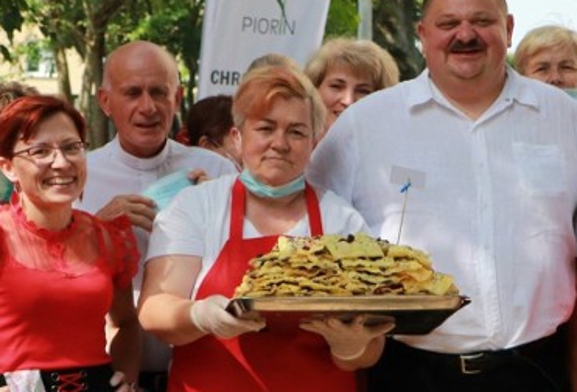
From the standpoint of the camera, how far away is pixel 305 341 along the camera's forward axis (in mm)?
3660

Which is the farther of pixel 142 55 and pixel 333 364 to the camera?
pixel 142 55

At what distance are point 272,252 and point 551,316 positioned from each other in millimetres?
957

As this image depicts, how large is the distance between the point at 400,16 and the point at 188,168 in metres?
16.6

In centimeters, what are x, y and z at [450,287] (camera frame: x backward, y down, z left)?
(-334, 22, -39)

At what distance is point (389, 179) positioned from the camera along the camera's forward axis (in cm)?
399

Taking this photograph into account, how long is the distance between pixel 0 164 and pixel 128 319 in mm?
591

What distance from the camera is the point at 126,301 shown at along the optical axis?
12.9ft

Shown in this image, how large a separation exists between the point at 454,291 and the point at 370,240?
0.80 ft

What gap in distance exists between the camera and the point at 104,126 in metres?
22.6

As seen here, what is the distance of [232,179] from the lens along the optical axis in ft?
12.6

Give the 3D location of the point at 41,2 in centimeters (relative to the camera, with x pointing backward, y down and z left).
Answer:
(-1929, -274, 350)

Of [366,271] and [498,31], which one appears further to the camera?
[498,31]

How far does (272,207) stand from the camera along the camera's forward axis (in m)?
3.80

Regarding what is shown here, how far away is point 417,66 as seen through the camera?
21.1 m

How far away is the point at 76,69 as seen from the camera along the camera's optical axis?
4965 centimetres

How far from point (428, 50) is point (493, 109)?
10.3 inches

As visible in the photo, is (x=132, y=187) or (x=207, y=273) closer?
(x=207, y=273)

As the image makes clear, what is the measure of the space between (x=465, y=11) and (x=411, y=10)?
18402 mm

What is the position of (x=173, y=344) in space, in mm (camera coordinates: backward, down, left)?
(-3636, 400, 310)

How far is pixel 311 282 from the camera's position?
128 inches
